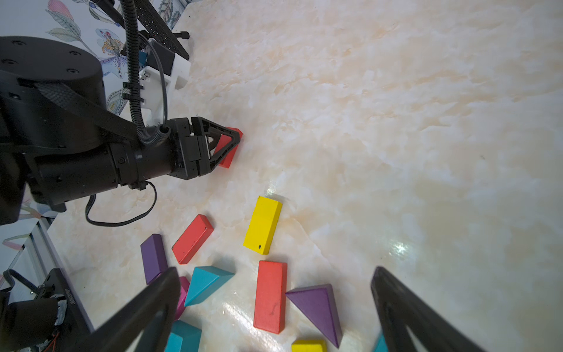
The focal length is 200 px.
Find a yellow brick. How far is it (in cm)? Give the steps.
Pixel: (259, 237)
Edges: (250, 221), (275, 229)
Span in the image = √((275 - 250)² + (229 - 221)²) = 26 px
Physical span ≈ 3.3 cm
Distance from the camera = focal length × physical span / span in the image = 200 × 3.3 / 26 = 25.4 cm
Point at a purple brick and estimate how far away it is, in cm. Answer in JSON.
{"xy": [155, 264], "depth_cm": 28.9}
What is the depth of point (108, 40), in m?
0.532
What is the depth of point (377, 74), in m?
0.266
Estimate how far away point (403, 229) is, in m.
0.194
